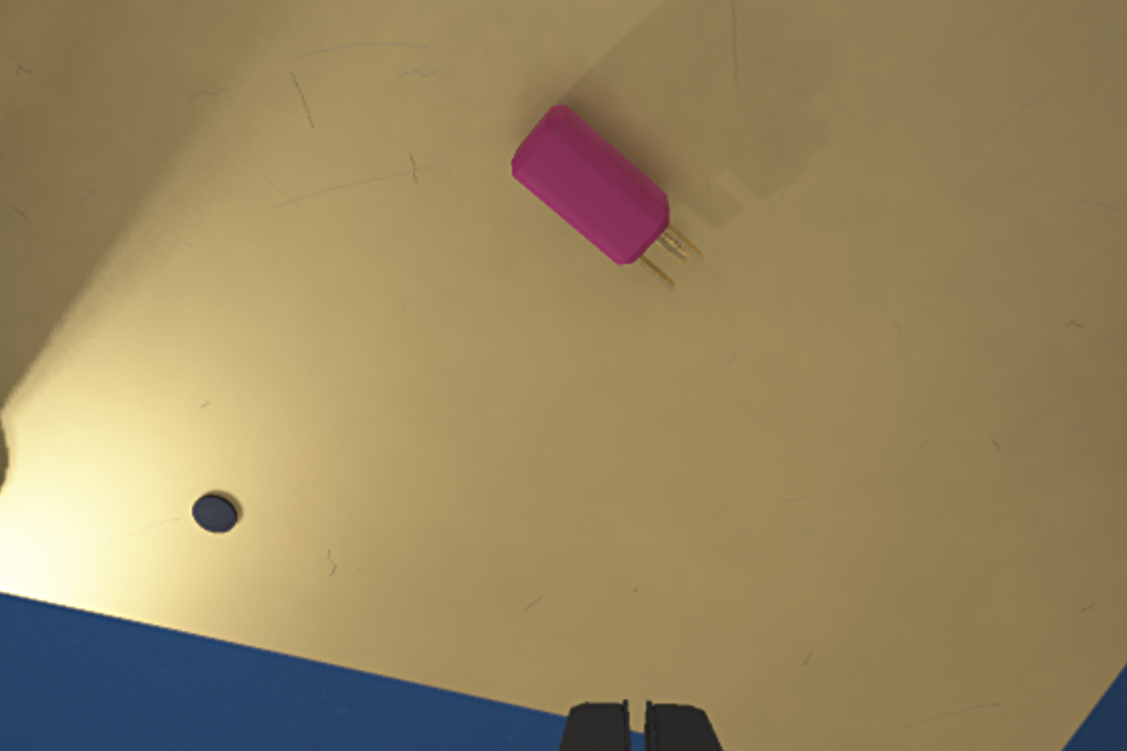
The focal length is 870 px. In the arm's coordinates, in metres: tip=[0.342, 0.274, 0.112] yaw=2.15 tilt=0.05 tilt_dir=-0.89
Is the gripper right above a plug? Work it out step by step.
Plug: at (599, 192)
Where the gripper would land: (626, 251)
Gap right in the image ≈ -0.009 m
Gap up in the image ≈ 0.027 m
Image right, in the arm's axes = (cos(yaw), sin(yaw)) = (cos(2.15), sin(2.15)) = (-0.547, 0.837)
Image up, in the arm's axes = (-sin(yaw), cos(yaw)) = (-0.837, -0.547)
Move = gap right * image right + gap up * image up = -0.009 * (-0.547, 0.837) + 0.027 * (-0.837, -0.547) = (-0.018, -0.022) m
Target = tip + move = (0.342, 0.274) + (-0.018, -0.022) = (0.324, 0.252) m
Length of the move = sqrt((-0.018)^2 + (-0.022)^2) = 0.028 m
Lined up (within 0.02 m)? 0.028 >= 0.02, so no
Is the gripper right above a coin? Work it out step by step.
Coin: at (215, 514)
Where the gripper would land: (626, 251)
Gap right in the image ≈ -0.160 m
Gap up in the image ≈ -0.114 m
Image right, in the arm's axes = (cos(yaw), sin(yaw)) = (cos(2.15), sin(2.15)) = (-0.547, 0.837)
Image up, in the arm's axes = (-sin(yaw), cos(yaw)) = (-0.837, -0.547)
Move = gap right * image right + gap up * image up = -0.160 * (-0.547, 0.837) + (-0.114) * (-0.837, -0.547) = (0.183, -0.072) m
Target = tip + move = (0.342, 0.274) + (0.183, -0.072) = (0.525, 0.202) m
Length of the move = sqrt(0.183^2 + (-0.072)^2) = 0.197 m
Lined up (within 0.02 m)? 0.197 >= 0.02, so no
